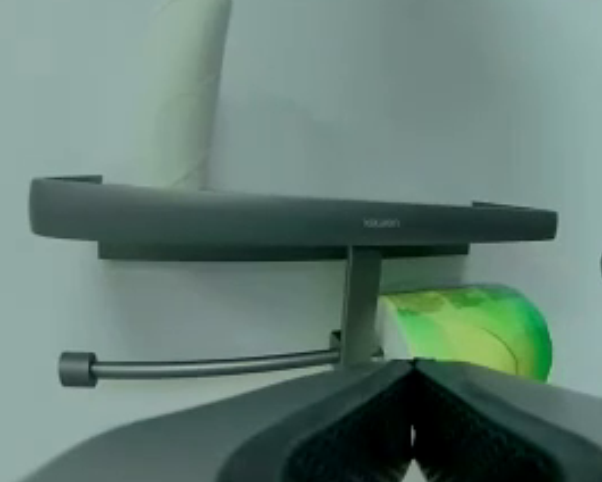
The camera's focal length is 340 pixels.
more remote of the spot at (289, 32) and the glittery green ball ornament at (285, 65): No glittery green ball ornament in view.
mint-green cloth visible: 0.
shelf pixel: (291, 214)
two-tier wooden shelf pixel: Two-tier wooden shelf not found.
